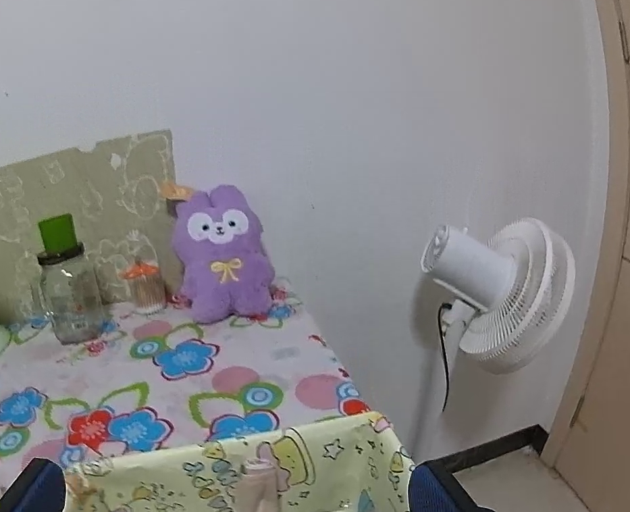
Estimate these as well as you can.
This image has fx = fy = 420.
Find the depth of pixel [325, 392]. Use m. -> 0.419 meters
What's the depth of pixel [385, 450] in this frame (m)? -> 0.218 meters
Please give distance of pixel [330, 459] from pixel [409, 177]. Use m. -> 0.633 meters
